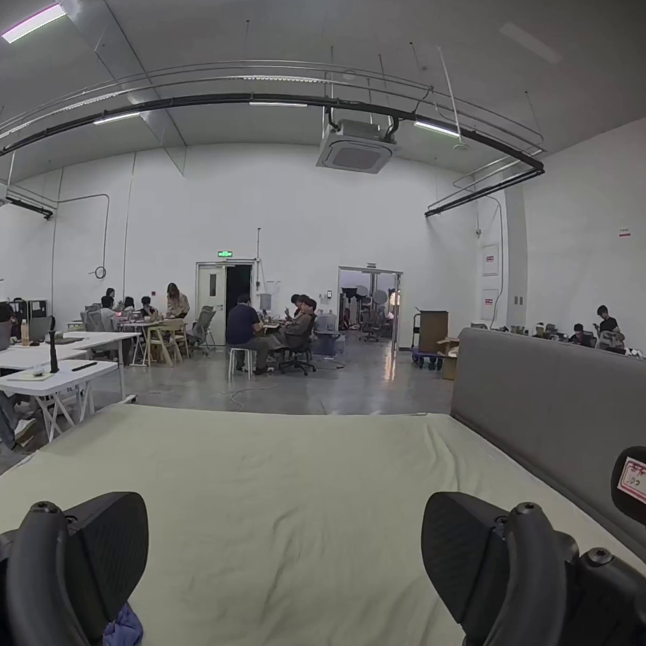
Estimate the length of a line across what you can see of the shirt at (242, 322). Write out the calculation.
Physical size ≈ 56.5 cm
Edges: (240, 343), (245, 304)
Size in pixels = √((245 - 240)² + (343 - 304)²) = 39 px
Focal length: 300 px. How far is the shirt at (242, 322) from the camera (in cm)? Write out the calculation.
Distance from the camera = focal length × physical size / size in pixels = 300 × 56.5 / 39 = 434.6 cm
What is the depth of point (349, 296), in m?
7.639
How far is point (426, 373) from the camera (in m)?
5.093
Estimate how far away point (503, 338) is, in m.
1.133
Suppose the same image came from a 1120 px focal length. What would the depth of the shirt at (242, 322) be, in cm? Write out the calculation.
Distance from the camera = focal length × physical size / size in pixels = 1120 × 56.5 / 39 = 1622.6 cm
